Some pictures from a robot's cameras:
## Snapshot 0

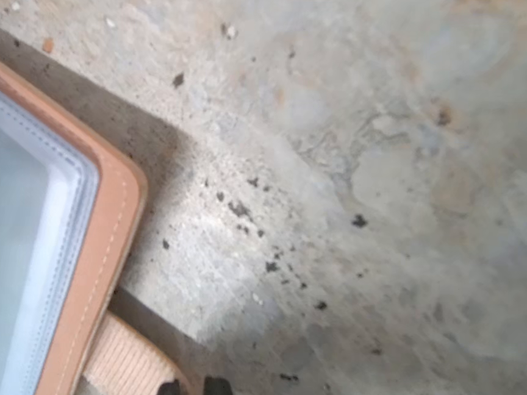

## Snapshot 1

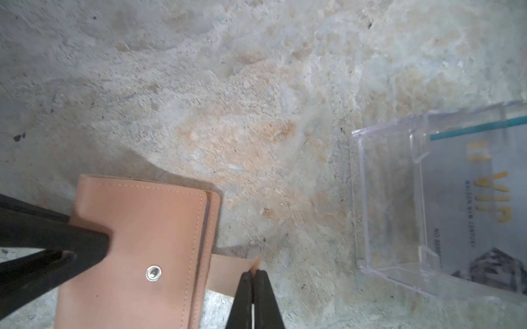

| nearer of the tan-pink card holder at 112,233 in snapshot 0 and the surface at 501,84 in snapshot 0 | The surface at 501,84 in snapshot 0 |
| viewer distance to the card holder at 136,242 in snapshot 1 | 4.8 inches |
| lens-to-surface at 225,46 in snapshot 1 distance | 5.7 inches |
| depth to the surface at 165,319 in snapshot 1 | 4.8 inches |
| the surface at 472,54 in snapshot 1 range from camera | 6.8 inches |
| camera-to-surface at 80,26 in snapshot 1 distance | 5.2 inches |
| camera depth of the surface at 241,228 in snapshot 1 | 5.5 inches |
